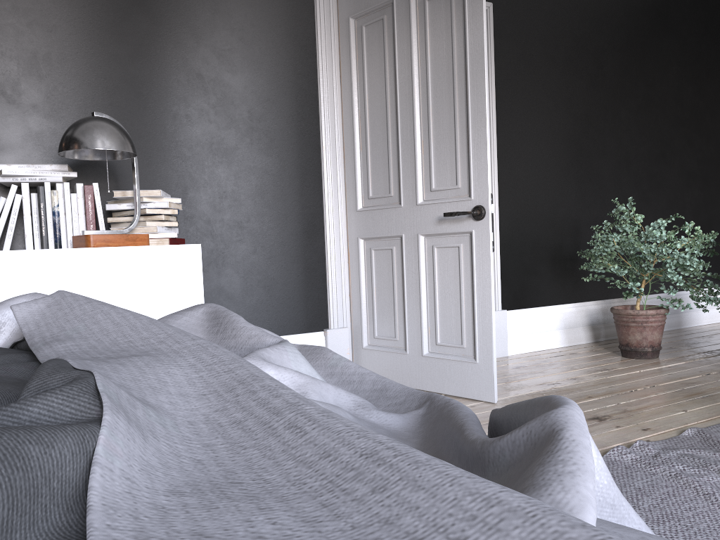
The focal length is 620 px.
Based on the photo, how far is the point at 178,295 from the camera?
2803mm

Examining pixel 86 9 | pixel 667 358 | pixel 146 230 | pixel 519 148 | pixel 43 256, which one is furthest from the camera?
pixel 519 148

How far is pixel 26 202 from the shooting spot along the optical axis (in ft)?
9.17

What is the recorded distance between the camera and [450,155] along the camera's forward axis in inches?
131

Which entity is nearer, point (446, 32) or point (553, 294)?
point (446, 32)

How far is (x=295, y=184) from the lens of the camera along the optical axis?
3.76m

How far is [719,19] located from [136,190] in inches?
219

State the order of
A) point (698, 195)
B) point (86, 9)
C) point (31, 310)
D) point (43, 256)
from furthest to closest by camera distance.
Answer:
point (698, 195) > point (86, 9) > point (43, 256) > point (31, 310)

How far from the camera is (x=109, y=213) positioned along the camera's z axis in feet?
10.7

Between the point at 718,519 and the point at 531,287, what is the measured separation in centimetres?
298

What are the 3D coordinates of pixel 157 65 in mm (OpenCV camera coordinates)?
(-1090, -1169, 3362)

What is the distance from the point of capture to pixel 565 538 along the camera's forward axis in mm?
261

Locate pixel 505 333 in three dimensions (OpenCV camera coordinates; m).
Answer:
(1.06, 0.37, 4.53)

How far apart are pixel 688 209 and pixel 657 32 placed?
1552 mm

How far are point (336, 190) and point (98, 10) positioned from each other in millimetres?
1610

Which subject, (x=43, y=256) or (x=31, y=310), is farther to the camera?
(x=43, y=256)

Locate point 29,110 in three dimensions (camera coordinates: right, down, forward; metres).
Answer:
(-1.63, -0.85, 3.08)

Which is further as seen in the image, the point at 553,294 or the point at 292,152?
the point at 553,294

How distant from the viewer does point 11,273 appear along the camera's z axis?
249cm

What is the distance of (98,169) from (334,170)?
4.48 feet

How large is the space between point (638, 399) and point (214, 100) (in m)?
2.80

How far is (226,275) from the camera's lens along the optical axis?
3577 mm

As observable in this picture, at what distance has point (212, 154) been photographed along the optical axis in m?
3.52
